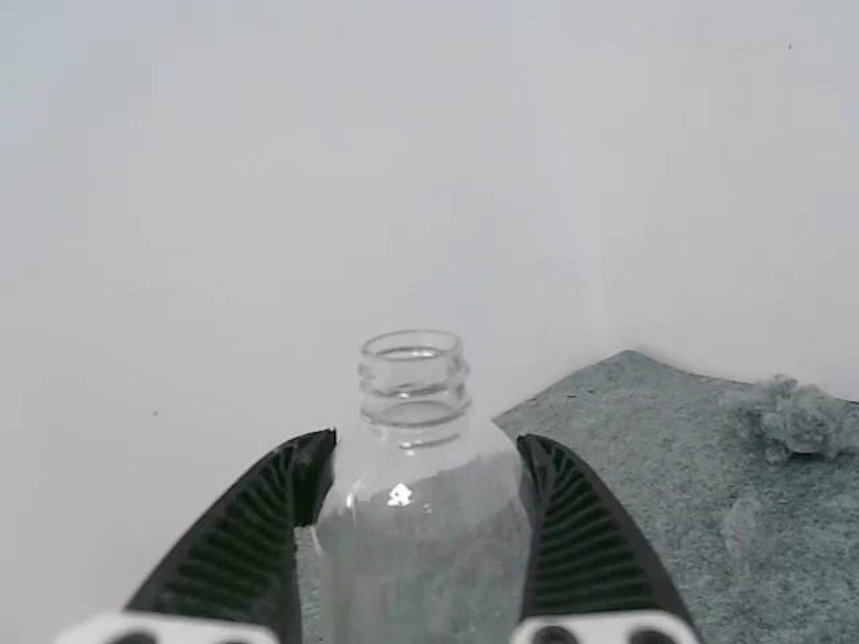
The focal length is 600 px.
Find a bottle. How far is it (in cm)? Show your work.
Pixel: (422, 530)
Edge pixels: (332, 487), (529, 487)
Apparent size = 529 - 332 = 197 px
True size ≈ 3.7 cm
Depth = focal length * true size / apparent size = 600 * 3.7 / 197 = 11.3 cm
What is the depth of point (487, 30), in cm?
56.4
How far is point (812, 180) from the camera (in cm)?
45.8
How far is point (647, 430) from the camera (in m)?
0.490
